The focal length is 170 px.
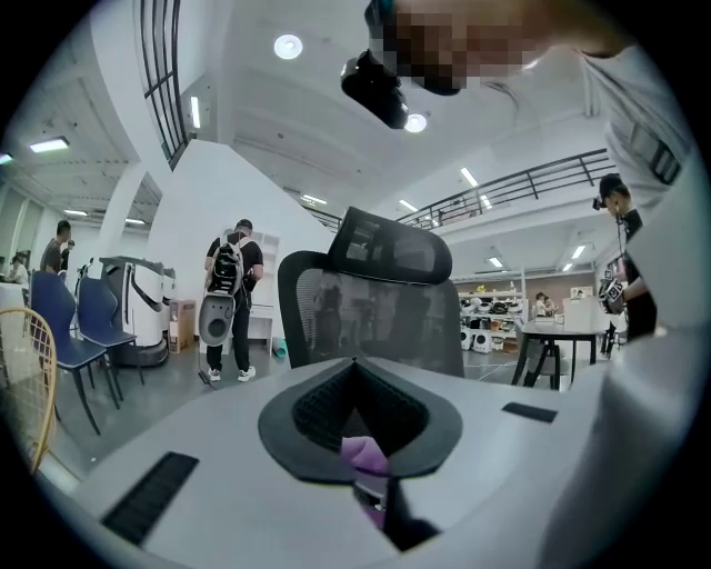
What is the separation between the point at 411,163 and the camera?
477.0cm

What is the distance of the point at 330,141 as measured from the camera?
4.499 meters

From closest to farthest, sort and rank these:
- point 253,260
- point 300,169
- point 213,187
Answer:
1. point 253,260
2. point 213,187
3. point 300,169

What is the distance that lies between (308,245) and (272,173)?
514.3cm

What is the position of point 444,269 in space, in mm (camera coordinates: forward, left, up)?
(425, -248, 26)

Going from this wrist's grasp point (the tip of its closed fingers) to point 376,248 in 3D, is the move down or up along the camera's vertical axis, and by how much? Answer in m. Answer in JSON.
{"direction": "up", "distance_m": 0.124}

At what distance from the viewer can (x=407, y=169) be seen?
16.343 ft

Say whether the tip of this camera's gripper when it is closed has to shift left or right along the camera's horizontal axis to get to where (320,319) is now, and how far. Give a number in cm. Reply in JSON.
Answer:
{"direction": "left", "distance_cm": 7.3}

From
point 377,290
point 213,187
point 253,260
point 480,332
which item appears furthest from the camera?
point 480,332

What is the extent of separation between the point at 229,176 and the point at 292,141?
3535 millimetres

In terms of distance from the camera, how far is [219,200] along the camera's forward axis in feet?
7.032

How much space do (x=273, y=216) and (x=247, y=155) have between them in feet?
15.268

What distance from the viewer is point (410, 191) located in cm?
577.6

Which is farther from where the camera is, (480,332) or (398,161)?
(398,161)

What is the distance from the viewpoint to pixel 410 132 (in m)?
3.870

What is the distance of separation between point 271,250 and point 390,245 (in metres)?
2.661

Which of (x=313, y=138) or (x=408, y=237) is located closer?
(x=408, y=237)

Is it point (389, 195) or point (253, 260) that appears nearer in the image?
point (253, 260)

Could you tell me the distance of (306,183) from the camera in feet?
20.981

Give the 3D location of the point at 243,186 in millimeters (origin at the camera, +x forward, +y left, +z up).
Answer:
(2381, 1916, 1618)

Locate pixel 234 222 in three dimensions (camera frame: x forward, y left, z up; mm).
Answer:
(2288, 1916, 907)

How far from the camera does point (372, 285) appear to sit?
0.384 meters

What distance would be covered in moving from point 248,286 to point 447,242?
391.5 centimetres

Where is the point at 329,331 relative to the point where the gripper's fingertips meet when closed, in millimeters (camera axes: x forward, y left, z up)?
(208, 57, -50)

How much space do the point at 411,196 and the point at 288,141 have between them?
4902 millimetres

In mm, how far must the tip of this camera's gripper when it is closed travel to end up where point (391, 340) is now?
285

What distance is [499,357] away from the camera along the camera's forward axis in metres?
2.198
